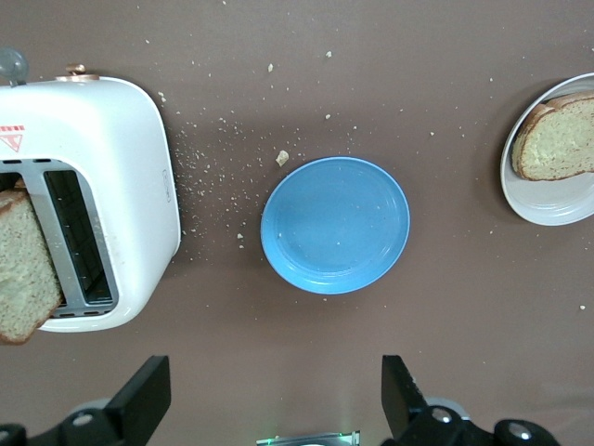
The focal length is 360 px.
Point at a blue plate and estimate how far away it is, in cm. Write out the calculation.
Pixel: (337, 217)
Opposite edges: (262, 225), (408, 225)
Apparent size = 408 − 262 = 146 px
Real size ≈ 19.4 cm
Depth = focal length × real size ÷ apparent size = 360 × 19.4 ÷ 146 = 47.8 cm
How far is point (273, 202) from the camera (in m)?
0.454
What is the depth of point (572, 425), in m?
0.717
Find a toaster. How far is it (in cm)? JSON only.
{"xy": [83, 138], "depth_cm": 27.3}
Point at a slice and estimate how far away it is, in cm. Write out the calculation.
Pixel: (553, 146)
Opposite edges: (552, 99), (552, 179)
Apparent size = 179 − 99 = 80 px
Real size ≈ 10.4 cm
Depth = focal length × real size ÷ apparent size = 360 × 10.4 ÷ 80 = 46.8 cm
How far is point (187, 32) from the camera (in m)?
0.389
